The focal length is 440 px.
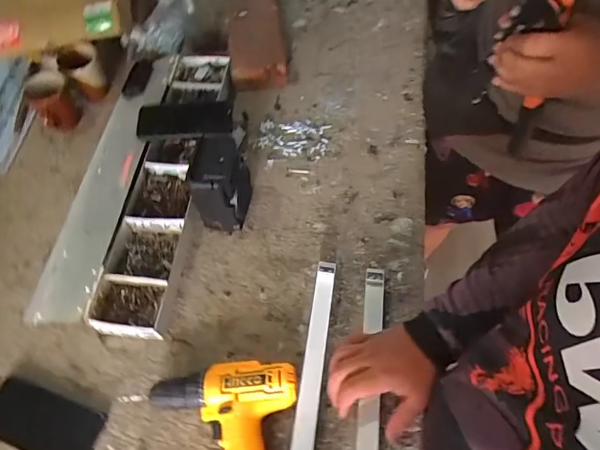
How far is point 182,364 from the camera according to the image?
61.6 cm

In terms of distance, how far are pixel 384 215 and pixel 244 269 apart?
0.781 ft

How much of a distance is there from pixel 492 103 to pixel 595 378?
1.524 feet

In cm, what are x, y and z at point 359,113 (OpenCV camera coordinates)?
(10.9, -20.4, 81.7)

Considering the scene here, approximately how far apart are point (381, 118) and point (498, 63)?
1.064ft

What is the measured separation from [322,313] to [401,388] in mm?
142

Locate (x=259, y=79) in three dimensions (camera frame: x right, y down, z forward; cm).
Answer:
(-7.8, -27.5, 83.9)

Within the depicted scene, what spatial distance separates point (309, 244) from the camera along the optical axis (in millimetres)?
701

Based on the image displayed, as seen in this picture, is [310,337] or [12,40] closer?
[310,337]

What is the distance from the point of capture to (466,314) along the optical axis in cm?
49.8

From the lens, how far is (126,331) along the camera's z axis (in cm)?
61.6

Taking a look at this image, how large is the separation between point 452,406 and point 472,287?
0.509 ft

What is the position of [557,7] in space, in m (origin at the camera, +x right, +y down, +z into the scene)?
(0.238, -0.202, 0.420)

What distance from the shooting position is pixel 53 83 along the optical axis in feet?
2.533

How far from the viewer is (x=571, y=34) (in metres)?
0.405

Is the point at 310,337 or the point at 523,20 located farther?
the point at 310,337

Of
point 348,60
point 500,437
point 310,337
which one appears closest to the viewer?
point 500,437

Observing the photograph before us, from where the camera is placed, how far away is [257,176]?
76.2 centimetres

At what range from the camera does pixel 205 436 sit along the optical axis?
56.9 cm

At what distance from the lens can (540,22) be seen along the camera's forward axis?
1.442ft

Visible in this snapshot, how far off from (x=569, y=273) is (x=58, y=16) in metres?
0.943

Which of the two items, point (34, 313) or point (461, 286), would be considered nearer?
point (461, 286)

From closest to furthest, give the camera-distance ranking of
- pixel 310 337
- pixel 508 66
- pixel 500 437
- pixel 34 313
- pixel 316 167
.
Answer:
pixel 500 437 < pixel 508 66 < pixel 310 337 < pixel 34 313 < pixel 316 167
